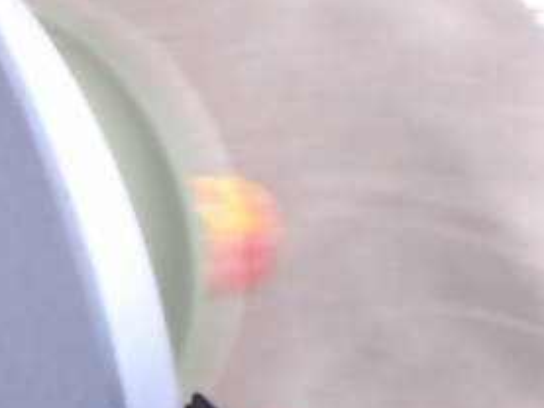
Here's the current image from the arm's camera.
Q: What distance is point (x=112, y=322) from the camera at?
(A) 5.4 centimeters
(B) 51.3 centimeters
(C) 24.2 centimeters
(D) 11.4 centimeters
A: (D)
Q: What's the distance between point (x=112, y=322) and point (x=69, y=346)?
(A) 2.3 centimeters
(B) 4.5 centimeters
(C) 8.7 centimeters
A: (B)
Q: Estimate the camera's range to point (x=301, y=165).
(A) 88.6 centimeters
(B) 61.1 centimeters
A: (B)
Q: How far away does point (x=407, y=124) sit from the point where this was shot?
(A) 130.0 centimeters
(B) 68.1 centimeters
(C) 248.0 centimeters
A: (B)
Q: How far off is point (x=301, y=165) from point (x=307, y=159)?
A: 0.7 centimeters
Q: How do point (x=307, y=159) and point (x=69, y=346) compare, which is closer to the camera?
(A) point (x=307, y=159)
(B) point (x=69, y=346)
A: (B)
